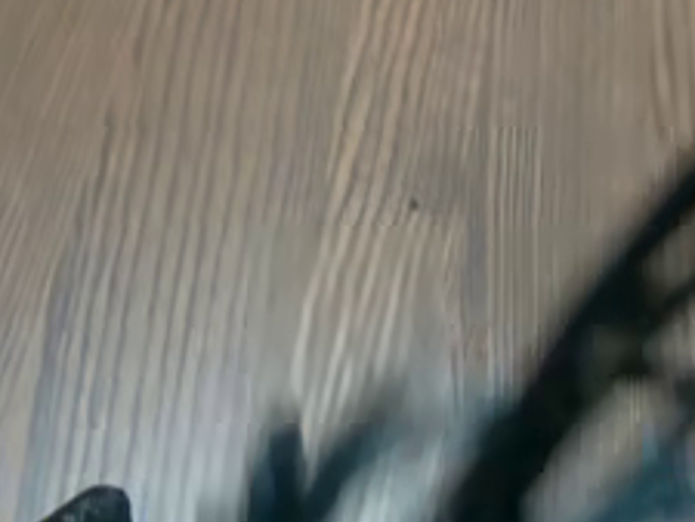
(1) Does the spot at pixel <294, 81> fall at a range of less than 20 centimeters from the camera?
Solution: nope
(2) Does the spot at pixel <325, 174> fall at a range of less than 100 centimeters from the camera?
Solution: yep
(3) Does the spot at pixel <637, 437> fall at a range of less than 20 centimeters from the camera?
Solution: nope
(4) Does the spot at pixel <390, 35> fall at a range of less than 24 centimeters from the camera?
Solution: nope
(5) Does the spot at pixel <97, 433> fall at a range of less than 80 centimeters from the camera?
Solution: yep
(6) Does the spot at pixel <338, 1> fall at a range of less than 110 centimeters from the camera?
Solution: yep
